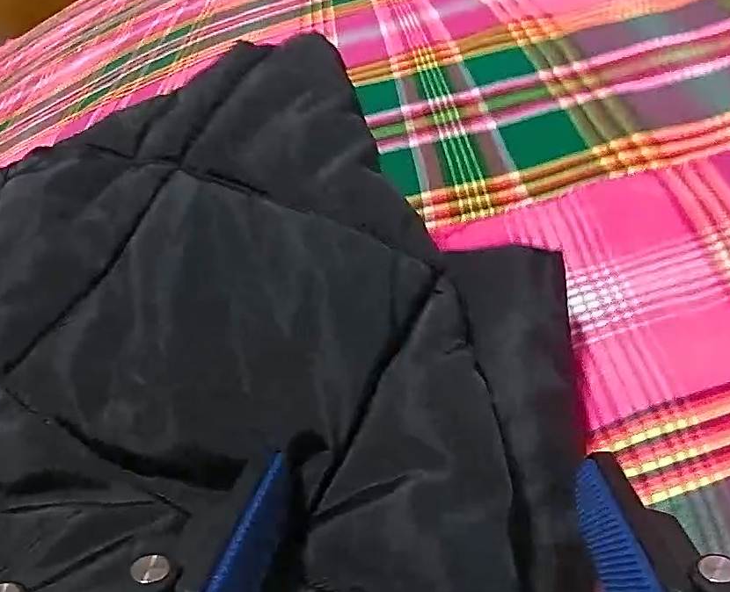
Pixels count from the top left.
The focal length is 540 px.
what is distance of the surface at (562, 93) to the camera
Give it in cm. Roughly 25.8 cm
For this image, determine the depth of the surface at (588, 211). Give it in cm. Roughly 20.7 cm
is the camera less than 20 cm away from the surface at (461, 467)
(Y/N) Y
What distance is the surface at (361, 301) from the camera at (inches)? Roughly 5.7 in
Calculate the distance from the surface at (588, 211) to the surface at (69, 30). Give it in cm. Roughly 94.2 cm
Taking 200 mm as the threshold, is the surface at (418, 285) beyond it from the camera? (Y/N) N
